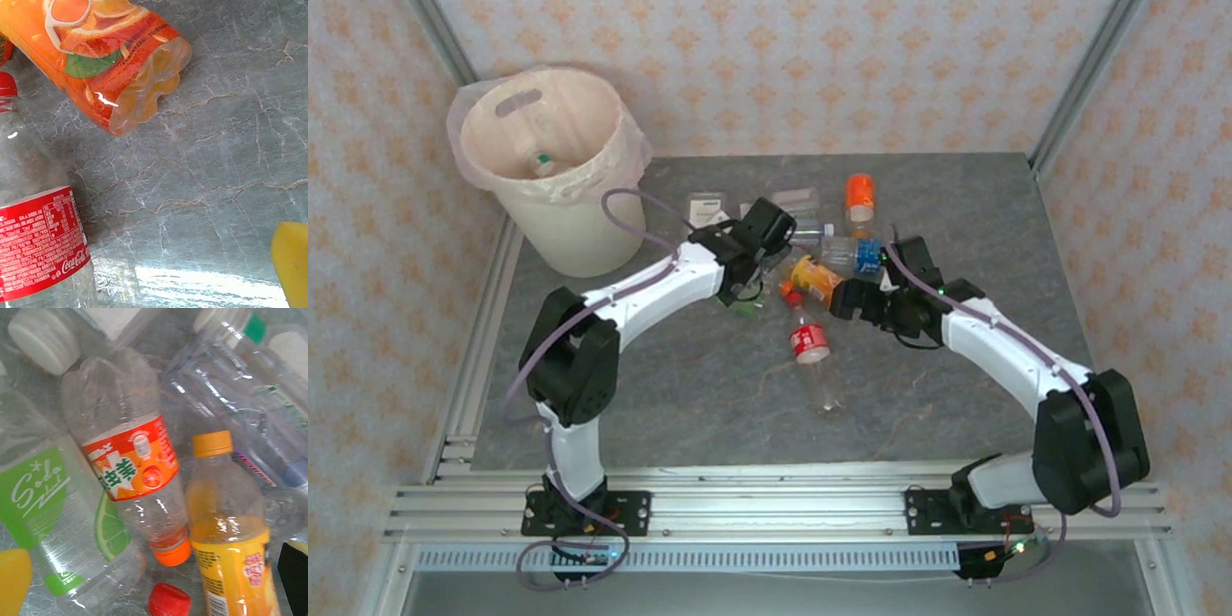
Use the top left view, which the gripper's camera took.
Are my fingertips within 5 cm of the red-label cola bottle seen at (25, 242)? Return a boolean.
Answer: False
